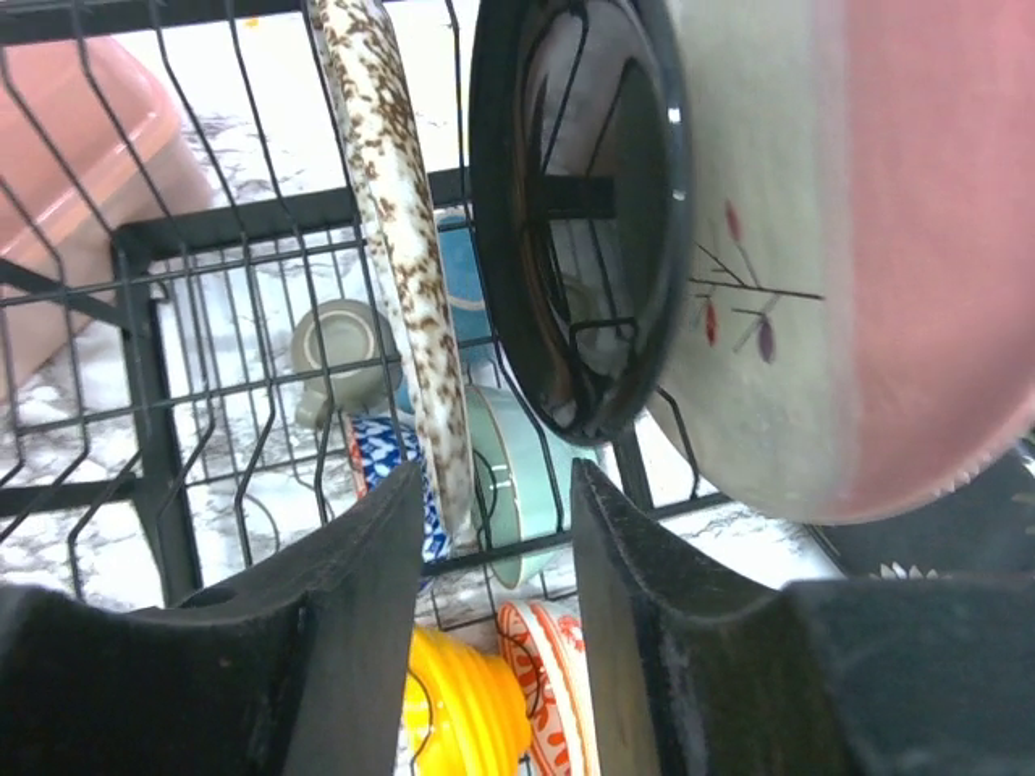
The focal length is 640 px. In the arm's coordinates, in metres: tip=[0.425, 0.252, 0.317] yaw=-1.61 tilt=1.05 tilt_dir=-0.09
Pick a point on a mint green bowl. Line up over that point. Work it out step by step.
Mint green bowl: at (511, 476)
Going straight down, the gripper lands at: (479, 493)
Error right in the picture ≈ 0.016 m
Error up in the picture ≈ 0.008 m
Picture right, in the arm's axes = (cos(yaw), sin(yaw)) = (cos(-1.61), sin(-1.61)) = (-0.039, -0.999)
Picture up, in the arm's axes = (-sin(yaw), cos(yaw)) = (0.999, -0.039)
Move = error right × picture right + error up × picture up = 0.016 × (-0.039, -0.999) + 0.008 × (0.999, -0.039) = (0.007, -0.016) m
Target = tip + move = (0.425, 0.252) + (0.007, -0.016) = (0.432, 0.236) m
Length of the move = √(0.007² + (-0.016)²) = 0.017 m
Already lined up (within 0.02 m)? 0.017 < 0.02, so yes
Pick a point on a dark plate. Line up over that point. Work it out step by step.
Dark plate: at (579, 128)
Going straight down, the gripper lands at: (479, 493)
Error right in the picture ≈ 0.025 m
Error up in the picture ≈ 0.100 m
Picture right, in the arm's axes = (cos(yaw), sin(yaw)) = (cos(-1.61), sin(-1.61)) = (-0.039, -0.999)
Picture up, in the arm's axes = (-sin(yaw), cos(yaw)) = (0.999, -0.039)
Move = error right × picture right + error up × picture up = 0.025 × (-0.039, -0.999) + 0.100 × (0.999, -0.039) = (0.099, -0.029) m
Target = tip + move = (0.425, 0.252) + (0.099, -0.029) = (0.524, 0.223) m
Length of the move = √(0.099² + (-0.029)²) = 0.103 m
Already lined up (within 0.02 m)? 0.103 ≥ 0.02, so no
